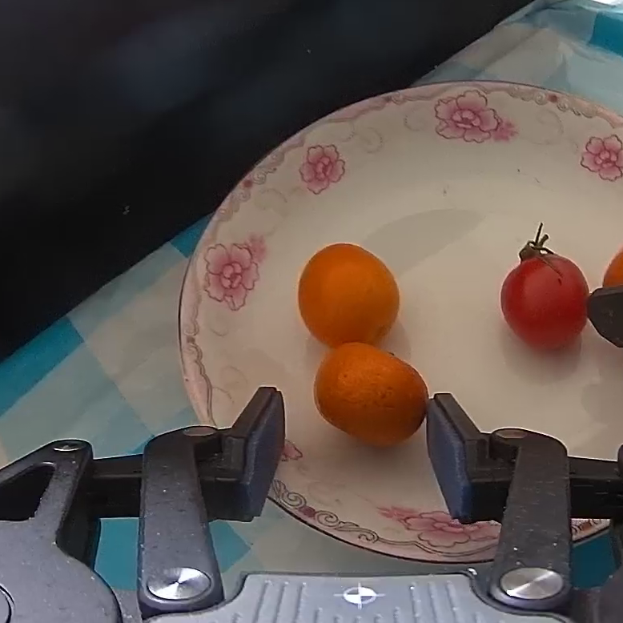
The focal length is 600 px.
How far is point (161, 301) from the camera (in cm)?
23.6
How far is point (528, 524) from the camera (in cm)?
7.4
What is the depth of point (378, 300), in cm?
18.4
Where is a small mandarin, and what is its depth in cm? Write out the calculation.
Position in the image: (371, 393)
Edges: (346, 433), (393, 355)
Size in pixels = sqrt((393 - 346)^2 + (433 - 355)^2) = 91 px
Actual size: about 2.4 cm
Distance from the camera = focal length * actual size / size in pixels = 600 * 2.4 / 91 = 15.8 cm
